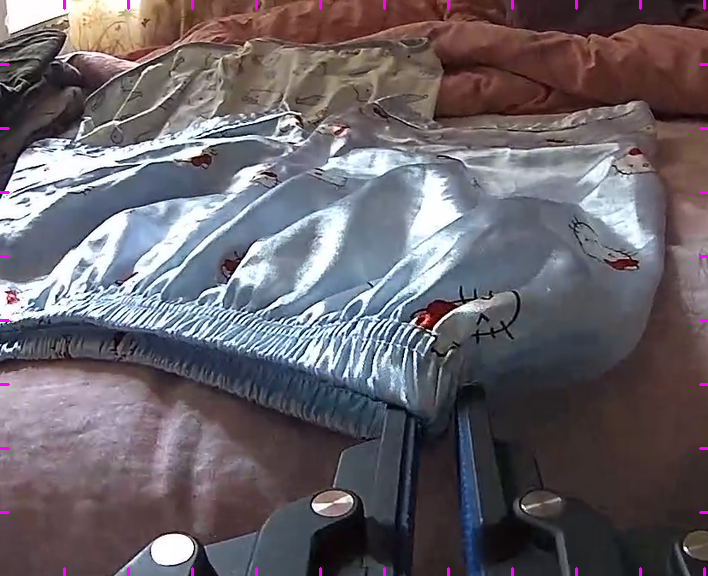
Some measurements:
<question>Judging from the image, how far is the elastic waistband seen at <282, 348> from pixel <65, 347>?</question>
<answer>10.4 cm</answer>
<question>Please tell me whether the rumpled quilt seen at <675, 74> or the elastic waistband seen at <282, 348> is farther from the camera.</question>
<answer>The rumpled quilt</answer>
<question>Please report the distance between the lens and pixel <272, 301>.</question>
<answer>16.6 cm</answer>
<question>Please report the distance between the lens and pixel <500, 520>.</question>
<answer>7.2 cm</answer>
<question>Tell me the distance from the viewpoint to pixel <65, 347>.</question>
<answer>18.3 cm</answer>
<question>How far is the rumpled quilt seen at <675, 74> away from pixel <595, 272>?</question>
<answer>45.3 cm</answer>
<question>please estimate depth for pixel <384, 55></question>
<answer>61.5 cm</answer>
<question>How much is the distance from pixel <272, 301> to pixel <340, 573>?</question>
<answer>10.7 cm</answer>
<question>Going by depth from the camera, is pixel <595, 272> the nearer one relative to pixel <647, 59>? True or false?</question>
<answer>True</answer>
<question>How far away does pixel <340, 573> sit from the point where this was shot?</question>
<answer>6.8 cm</answer>
